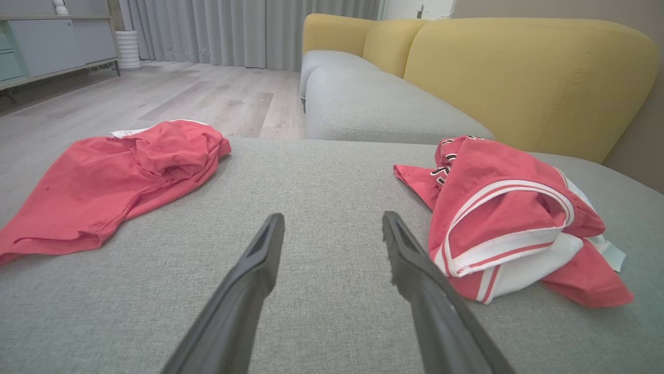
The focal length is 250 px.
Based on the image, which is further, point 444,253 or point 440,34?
point 440,34

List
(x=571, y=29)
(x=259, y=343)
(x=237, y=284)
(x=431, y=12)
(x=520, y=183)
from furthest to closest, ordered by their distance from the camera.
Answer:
(x=431, y=12), (x=571, y=29), (x=520, y=183), (x=259, y=343), (x=237, y=284)

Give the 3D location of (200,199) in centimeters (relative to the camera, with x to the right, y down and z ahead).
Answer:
(-15.0, 0.1, 28.9)

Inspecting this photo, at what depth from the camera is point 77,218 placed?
0.784ft

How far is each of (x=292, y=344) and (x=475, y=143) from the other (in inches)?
10.13

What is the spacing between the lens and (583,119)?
0.658m

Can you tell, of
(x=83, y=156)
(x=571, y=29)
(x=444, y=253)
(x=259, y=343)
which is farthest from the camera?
(x=571, y=29)

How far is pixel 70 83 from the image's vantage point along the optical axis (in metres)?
2.002

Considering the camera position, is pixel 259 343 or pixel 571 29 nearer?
pixel 259 343

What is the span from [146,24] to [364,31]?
2.705m

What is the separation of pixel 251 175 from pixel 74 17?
8.760 feet

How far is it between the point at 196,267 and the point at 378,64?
2.190 m

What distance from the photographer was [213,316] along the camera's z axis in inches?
2.45

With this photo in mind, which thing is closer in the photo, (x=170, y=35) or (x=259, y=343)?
(x=259, y=343)

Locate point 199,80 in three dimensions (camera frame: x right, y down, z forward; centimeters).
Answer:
(-131.0, -116.1, 247.2)

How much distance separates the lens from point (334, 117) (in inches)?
29.05

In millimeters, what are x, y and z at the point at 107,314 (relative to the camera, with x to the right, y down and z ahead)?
(-167, 86, 180)

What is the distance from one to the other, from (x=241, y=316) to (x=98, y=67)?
3582 mm

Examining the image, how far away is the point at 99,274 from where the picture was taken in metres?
0.204

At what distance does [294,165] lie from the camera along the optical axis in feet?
1.216

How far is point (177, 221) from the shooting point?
259 mm

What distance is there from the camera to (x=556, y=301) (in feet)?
0.735

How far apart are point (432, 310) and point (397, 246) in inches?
0.91
